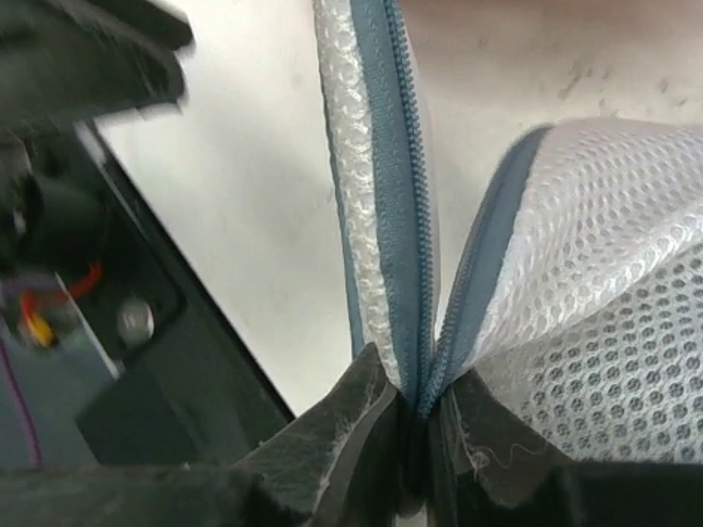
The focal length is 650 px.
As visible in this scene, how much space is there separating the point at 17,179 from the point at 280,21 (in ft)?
0.638

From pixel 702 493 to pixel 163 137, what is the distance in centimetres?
48.9

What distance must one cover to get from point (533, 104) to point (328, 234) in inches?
5.85

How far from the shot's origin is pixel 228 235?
1.473 feet

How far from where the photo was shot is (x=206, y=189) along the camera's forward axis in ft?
1.513

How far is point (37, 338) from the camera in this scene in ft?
1.610

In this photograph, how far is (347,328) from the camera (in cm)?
40.1

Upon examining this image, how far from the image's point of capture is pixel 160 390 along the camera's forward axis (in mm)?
452

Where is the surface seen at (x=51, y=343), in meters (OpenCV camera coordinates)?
(-0.217, 0.058, 0.494)

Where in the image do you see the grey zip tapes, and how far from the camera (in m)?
(386, 143), 0.120 m

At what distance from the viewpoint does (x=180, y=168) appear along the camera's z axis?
0.474 meters

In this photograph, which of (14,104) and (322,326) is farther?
(322,326)

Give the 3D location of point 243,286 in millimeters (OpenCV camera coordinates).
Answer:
(-70, 15, 438)

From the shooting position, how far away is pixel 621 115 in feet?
1.133

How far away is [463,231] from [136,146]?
260 mm

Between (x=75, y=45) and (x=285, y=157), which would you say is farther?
(x=285, y=157)

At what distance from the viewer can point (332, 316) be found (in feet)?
1.334

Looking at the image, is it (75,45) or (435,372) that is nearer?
(435,372)
